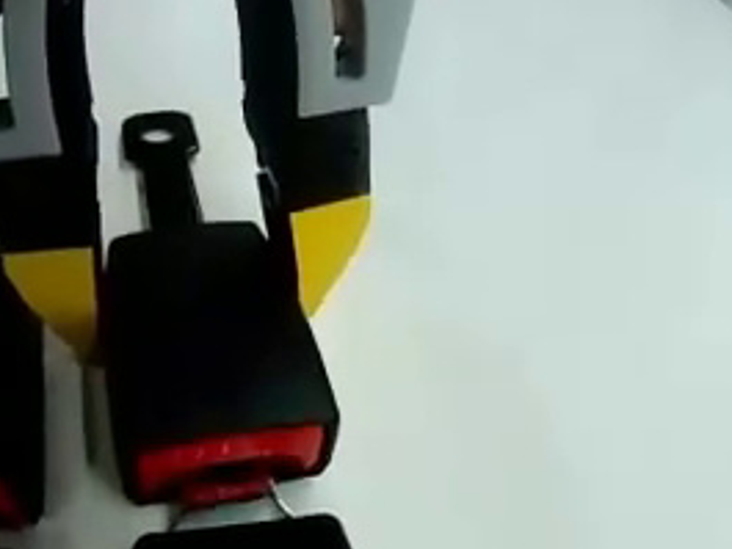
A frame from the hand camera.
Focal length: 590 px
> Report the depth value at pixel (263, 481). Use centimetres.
Around 12.4 cm.
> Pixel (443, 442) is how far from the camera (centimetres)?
Around 16.3 cm.
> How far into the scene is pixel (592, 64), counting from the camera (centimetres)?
Around 37.8 cm.
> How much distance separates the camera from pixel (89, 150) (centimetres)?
Around 10.7 cm.
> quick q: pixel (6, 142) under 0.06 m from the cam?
No.
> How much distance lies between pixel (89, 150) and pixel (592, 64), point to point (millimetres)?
Around 370 mm.
